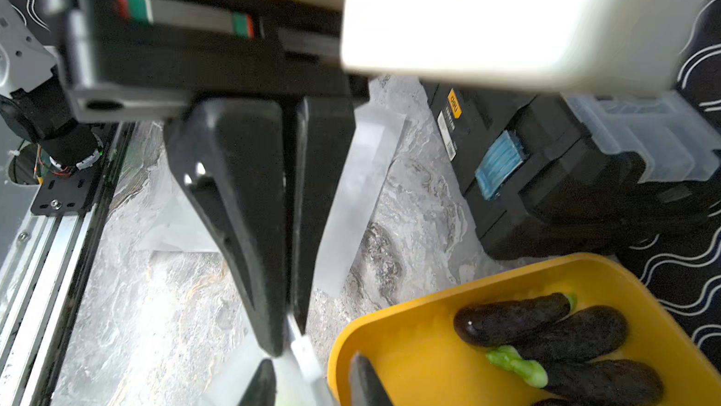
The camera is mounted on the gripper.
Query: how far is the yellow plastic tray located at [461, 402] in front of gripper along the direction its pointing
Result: The yellow plastic tray is 141 mm ahead.
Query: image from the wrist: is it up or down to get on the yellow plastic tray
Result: Direction: down.
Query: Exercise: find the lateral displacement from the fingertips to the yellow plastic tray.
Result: Approximately 150 mm to the right.
